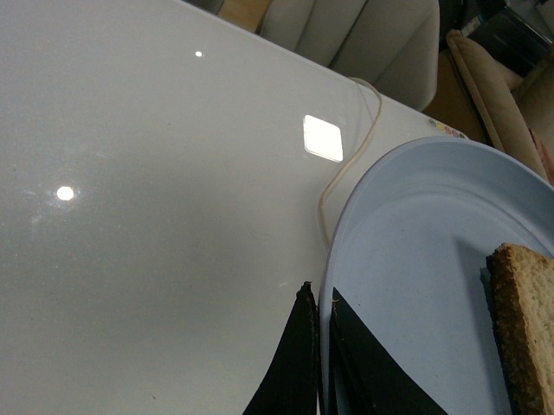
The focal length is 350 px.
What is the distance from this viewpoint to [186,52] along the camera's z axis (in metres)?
0.518

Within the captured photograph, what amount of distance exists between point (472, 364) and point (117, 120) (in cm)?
41.9

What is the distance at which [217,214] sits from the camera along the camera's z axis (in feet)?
1.367

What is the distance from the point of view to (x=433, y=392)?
0.383 feet

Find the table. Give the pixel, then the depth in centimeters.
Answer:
(156, 173), 40.1 centimeters

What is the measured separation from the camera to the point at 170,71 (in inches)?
19.11

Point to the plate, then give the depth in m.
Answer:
[408,251], 0.140 m

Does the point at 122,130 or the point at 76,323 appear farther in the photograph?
the point at 122,130

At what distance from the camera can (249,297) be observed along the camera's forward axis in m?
0.389

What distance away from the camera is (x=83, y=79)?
41.3 cm

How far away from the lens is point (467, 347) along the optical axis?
13.1 cm

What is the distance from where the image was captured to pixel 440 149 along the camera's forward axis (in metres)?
0.145

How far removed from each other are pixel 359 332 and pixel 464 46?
68.96 inches

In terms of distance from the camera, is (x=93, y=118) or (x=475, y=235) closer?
(x=475, y=235)

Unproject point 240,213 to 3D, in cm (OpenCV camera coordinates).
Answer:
(-4.6, 0.2, 43.3)

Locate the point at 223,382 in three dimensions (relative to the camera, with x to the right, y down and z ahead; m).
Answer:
(-0.053, 0.167, 0.337)

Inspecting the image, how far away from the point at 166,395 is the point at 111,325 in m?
0.080

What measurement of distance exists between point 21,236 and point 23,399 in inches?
5.27

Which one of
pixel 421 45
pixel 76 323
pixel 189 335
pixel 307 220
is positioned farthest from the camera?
pixel 421 45
